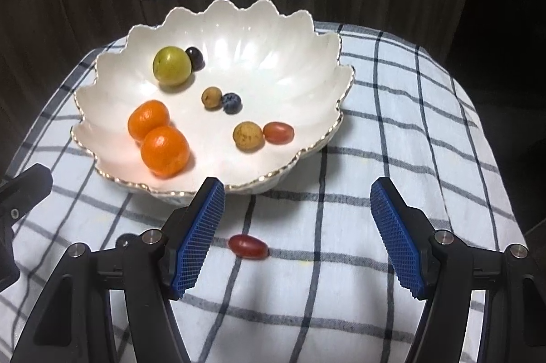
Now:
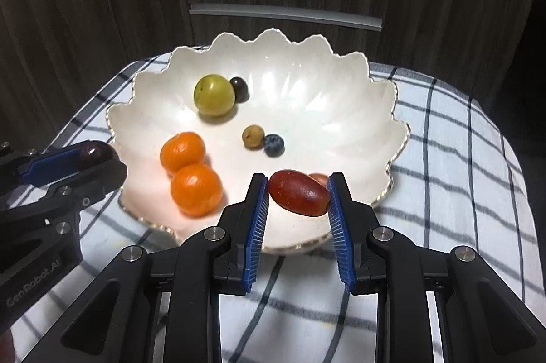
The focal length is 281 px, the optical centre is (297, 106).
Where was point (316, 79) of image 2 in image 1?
[266, 40]
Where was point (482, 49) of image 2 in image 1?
[430, 5]
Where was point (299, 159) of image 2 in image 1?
[257, 112]
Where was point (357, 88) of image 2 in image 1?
[304, 43]
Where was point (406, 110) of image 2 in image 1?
[355, 60]
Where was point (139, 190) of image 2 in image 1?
[113, 161]
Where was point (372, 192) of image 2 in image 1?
[323, 128]
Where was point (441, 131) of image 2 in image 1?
[390, 76]
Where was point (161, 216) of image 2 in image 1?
[135, 180]
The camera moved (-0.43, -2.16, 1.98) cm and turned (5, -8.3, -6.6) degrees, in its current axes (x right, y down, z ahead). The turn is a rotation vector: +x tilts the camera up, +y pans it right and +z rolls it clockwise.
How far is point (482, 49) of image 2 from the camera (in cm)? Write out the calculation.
Match in image 1: (430, 5)
Lens distortion: too large to triangulate
Estimated depth ≈ 65.6 cm
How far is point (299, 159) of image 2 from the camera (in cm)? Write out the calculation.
Match in image 1: (257, 112)
Lens distortion: small
Corrected for the turn = (257, 112) rotated by (-5, 8.3, 6.6) degrees = (296, 134)
Shift in y = 134 - 159 = -25 px
Pixels from centre = 134 - 106 = 28 px
Depth = (focal length * move down - pixels from centre * move ahead) / shift = (281 * (-2.16) - 28 * 1.98) / (-25) = (-606.96 - 55.44) / (-25) = -662.4 / (-25) = 26.5 cm
